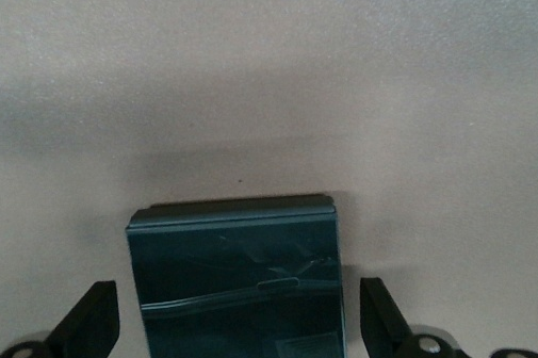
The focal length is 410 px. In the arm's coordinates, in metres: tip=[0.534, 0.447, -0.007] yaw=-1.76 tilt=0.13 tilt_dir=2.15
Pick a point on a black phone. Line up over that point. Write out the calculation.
Black phone: at (235, 295)
Going straight down, the gripper lands at: (239, 287)
Gap right in the picture ~ 0.003 m
Gap up in the picture ~ 0.011 m
Picture right, in the arm's axes = (cos(yaw), sin(yaw)) = (cos(-1.76), sin(-1.76)) = (-0.188, -0.982)
Picture up, in the arm's axes = (-sin(yaw), cos(yaw)) = (0.982, -0.188)
Move = gap right * picture right + gap up * picture up = 0.003 * (-0.188, -0.982) + 0.011 * (0.982, -0.188) = (0.010, -0.005) m
Target = tip + move = (0.534, 0.447) + (0.010, -0.005) = (0.544, 0.442) m
Length of the move = sqrt(0.010**2 + (-0.005)**2) = 0.011 m
Lined up already (within 0.02 m)? 0.011 < 0.02, so yes
